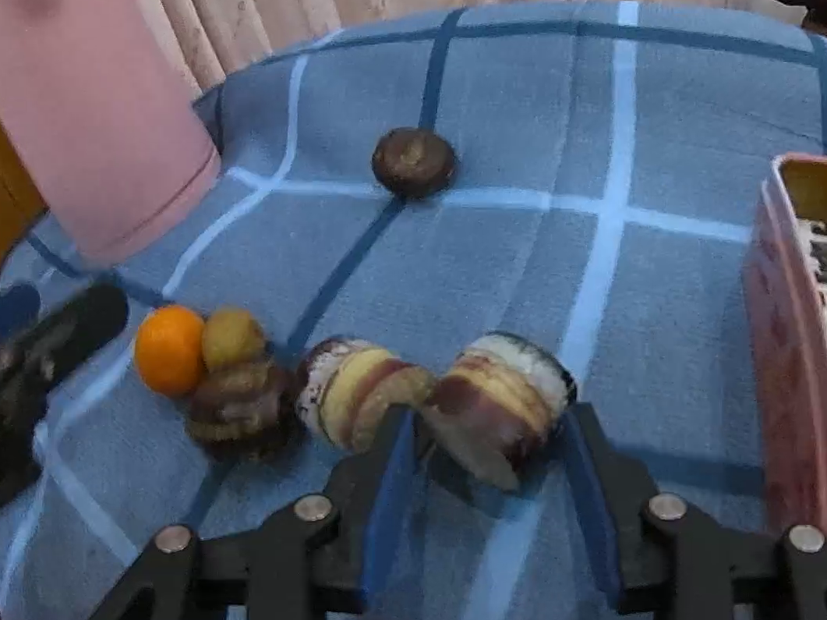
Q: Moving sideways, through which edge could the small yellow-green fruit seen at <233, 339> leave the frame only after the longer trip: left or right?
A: right
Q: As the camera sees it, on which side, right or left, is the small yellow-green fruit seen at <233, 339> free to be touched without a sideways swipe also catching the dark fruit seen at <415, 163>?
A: left
